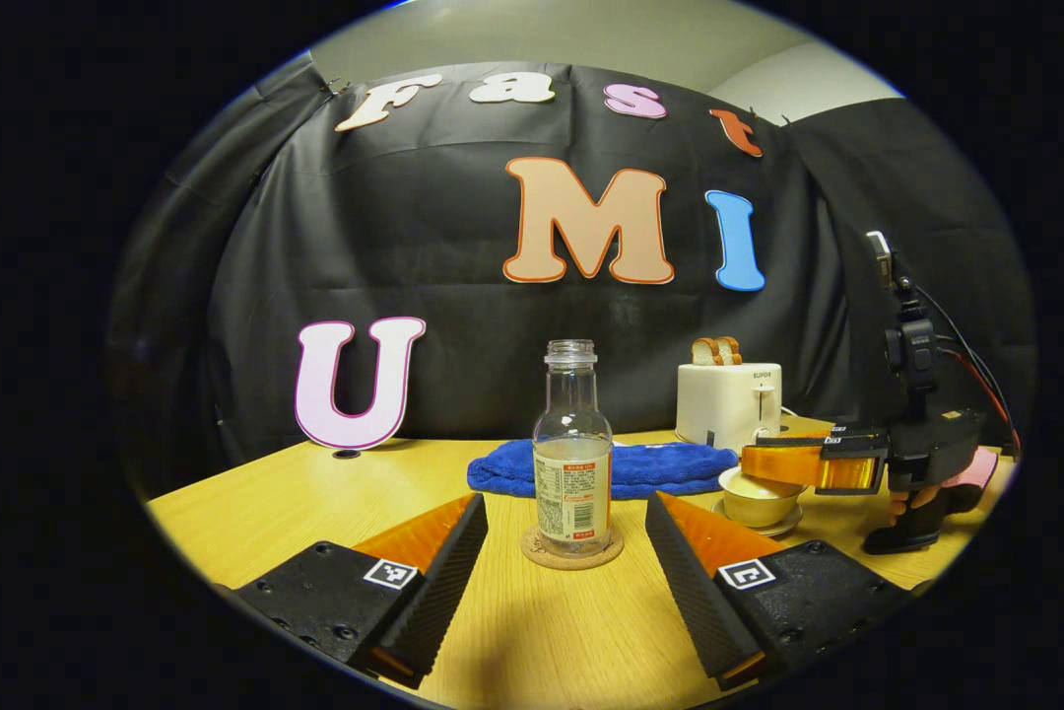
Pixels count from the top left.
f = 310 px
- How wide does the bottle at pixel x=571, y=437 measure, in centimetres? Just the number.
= 5.1
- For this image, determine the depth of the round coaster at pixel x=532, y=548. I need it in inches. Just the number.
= 8.1
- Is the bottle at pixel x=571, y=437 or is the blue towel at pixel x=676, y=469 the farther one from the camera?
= blue towel
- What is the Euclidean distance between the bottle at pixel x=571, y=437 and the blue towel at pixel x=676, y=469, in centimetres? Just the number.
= 19.5
